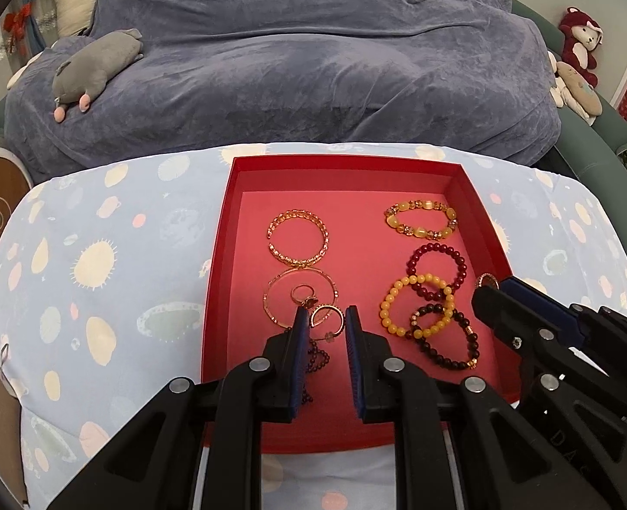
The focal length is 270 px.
Q: What's the camera's distance to pixel (x=158, y=381)?
Options: 0.275 m | 0.174 m
A: 0.174 m
Q: From this vantage point, how far off is pixel (x=155, y=188)?
Options: 0.280 m | 0.568 m | 1.152 m | 0.138 m
A: 0.280 m
Q: Which would the camera see as farther away: the red tray near (x=477, y=205) or pixel (x=401, y=58)?
Options: the red tray near (x=477, y=205) | pixel (x=401, y=58)
A: pixel (x=401, y=58)
Q: Is pixel (x=399, y=245) more remote from the camera than pixel (x=270, y=51)?
Options: No | Yes
A: No
Q: How far off is pixel (x=155, y=188) from pixel (x=124, y=142)?
Options: 0.571 m | 1.169 m | 0.279 m | 2.394 m
A: 0.571 m
Q: Tell me the distance between the camera and pixel (x=415, y=178).
Options: 0.527 m | 0.268 m
A: 0.268 m
Q: Guess how far pixel (x=124, y=142) is from the lens.
Options: 0.612 m | 0.339 m
A: 0.612 m
